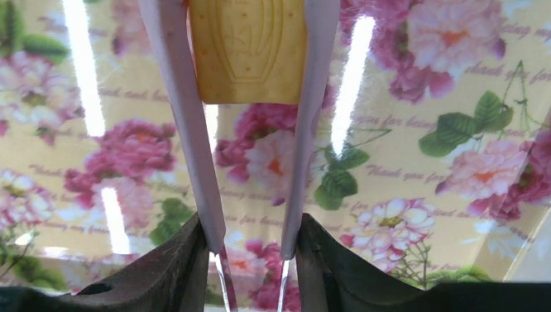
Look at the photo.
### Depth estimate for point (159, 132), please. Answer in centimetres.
15 centimetres

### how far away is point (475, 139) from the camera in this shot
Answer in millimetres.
151 millimetres

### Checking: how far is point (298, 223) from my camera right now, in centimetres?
13 centimetres

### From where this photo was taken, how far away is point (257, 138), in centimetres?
15 centimetres

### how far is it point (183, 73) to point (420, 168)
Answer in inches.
4 inches

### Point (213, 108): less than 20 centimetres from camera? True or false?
true

